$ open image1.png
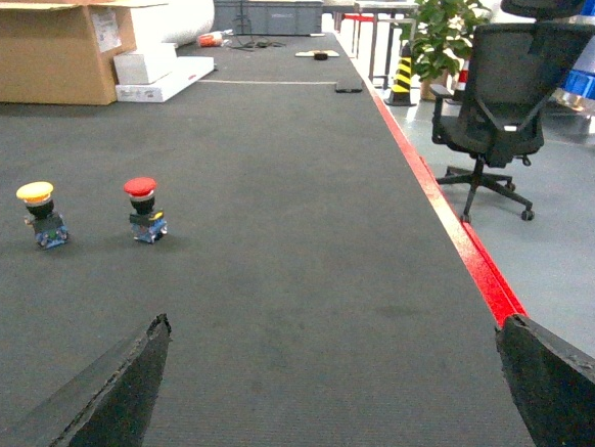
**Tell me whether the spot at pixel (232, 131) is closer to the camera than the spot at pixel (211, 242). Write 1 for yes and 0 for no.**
0

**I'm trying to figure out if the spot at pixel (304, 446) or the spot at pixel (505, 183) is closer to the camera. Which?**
The spot at pixel (304, 446).

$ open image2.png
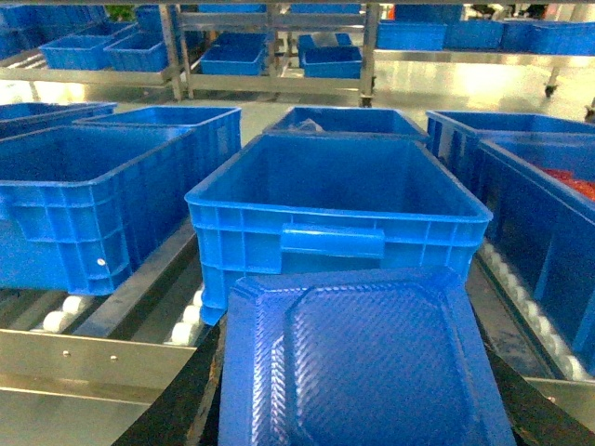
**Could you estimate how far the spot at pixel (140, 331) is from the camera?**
Roughly 469 millimeters.

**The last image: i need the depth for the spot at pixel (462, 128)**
Roughly 827 millimeters.

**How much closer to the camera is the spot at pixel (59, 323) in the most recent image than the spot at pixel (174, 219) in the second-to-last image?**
124 millimeters.

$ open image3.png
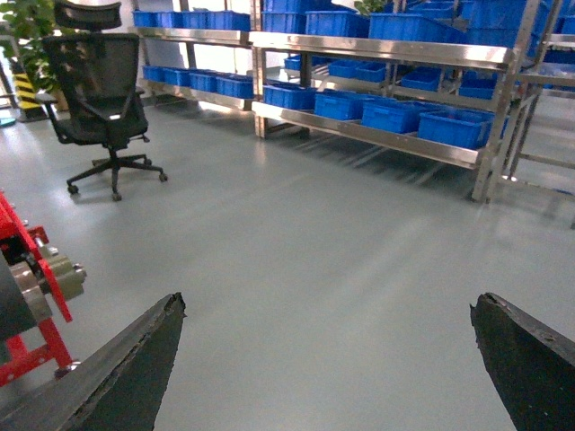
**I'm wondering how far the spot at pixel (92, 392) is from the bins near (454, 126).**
Roughly 2367 millimeters.

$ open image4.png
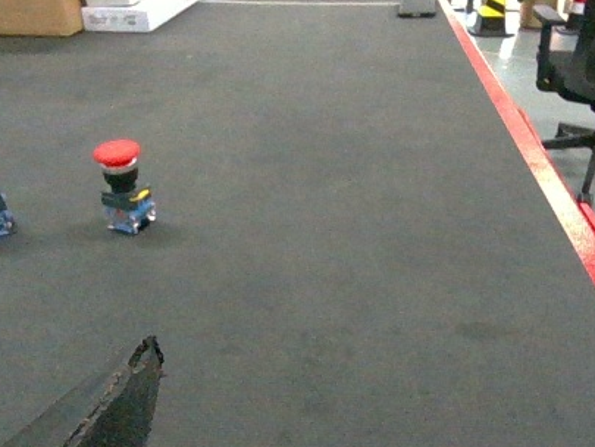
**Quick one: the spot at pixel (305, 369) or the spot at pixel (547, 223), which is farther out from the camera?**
The spot at pixel (547, 223).

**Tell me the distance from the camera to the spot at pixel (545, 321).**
Roughly 428 millimeters.

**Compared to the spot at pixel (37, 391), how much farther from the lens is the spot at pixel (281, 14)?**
Roughly 957 millimeters.

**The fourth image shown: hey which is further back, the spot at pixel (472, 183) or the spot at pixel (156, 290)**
The spot at pixel (472, 183).

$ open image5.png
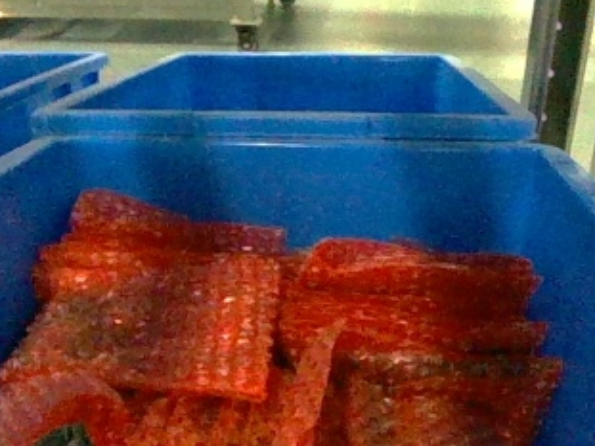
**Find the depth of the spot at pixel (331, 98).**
Roughly 972 millimeters.

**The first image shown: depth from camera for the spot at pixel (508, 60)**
Roughly 1890 millimeters.

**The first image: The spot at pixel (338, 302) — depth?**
Roughly 437 millimeters.

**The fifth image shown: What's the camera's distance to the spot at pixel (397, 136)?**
Roughly 533 millimeters.

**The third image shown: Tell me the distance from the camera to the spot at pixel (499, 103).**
Roughly 1994 millimeters.

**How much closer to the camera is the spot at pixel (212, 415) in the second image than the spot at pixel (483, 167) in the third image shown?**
2134 millimeters.

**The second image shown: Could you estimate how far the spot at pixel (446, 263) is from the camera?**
Roughly 388 millimeters.

